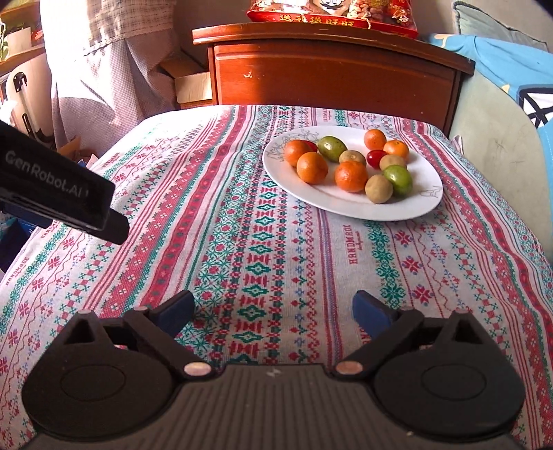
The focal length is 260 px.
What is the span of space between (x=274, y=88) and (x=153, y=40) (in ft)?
1.195

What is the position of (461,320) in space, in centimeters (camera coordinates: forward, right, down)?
(6.9, 6.6, 3.0)

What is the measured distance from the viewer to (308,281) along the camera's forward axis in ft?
0.555

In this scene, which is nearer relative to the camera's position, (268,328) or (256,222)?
(268,328)

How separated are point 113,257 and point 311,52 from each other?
40.0cm

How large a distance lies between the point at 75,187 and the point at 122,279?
0.402 feet

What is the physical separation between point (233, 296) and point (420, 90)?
0.442m

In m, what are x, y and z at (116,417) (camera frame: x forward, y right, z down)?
(0.035, -0.032, 0.037)

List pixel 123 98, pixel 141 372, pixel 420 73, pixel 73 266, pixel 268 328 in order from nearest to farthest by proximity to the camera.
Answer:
pixel 141 372 < pixel 268 328 < pixel 73 266 < pixel 420 73 < pixel 123 98

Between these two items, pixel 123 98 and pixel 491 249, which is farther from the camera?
pixel 123 98

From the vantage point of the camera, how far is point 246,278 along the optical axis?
0.172 m

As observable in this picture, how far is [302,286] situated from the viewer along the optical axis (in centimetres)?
16.6

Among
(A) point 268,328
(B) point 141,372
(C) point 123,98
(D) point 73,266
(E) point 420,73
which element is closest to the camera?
(B) point 141,372

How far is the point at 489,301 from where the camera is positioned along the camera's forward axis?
14.2cm

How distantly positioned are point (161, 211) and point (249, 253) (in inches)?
4.14

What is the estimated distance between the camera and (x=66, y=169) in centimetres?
6.4

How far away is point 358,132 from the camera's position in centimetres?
32.9

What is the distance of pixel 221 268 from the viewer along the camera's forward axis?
0.179 metres

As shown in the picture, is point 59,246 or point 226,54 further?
point 226,54

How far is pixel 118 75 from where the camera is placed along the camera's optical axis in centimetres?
42.4

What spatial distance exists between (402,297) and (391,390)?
127 mm

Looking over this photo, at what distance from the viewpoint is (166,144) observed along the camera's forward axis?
0.341 metres

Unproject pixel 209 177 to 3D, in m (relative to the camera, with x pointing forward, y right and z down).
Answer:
(0.268, -0.068, -0.060)
